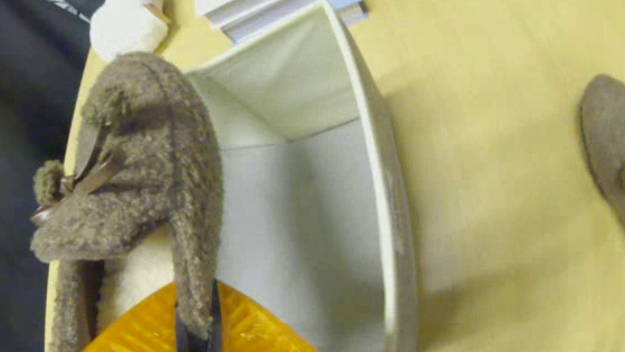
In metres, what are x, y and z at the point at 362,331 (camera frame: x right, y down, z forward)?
(0.053, 0.154, 0.297)

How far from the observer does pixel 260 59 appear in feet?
0.75

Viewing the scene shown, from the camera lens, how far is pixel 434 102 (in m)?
0.34

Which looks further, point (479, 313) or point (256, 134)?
point (256, 134)

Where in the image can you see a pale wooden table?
(517, 102)

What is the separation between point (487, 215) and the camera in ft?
0.97

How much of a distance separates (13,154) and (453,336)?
78.5 centimetres

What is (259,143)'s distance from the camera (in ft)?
1.24

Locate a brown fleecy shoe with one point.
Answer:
[138,180]

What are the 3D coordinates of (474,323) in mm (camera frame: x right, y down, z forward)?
(150, 142, 269)

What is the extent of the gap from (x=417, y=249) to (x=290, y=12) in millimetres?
310

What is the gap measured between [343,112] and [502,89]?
167mm

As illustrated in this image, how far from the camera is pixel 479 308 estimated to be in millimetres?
272

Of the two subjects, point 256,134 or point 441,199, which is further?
point 256,134

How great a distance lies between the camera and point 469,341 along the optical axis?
26.5 cm

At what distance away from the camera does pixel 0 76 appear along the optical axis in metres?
0.52

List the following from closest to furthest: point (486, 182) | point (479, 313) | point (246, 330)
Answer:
point (246, 330), point (479, 313), point (486, 182)

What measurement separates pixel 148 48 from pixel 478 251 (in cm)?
53.4

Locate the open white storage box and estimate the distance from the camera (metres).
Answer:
(309, 201), 0.351 metres

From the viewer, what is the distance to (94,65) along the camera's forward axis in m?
0.60
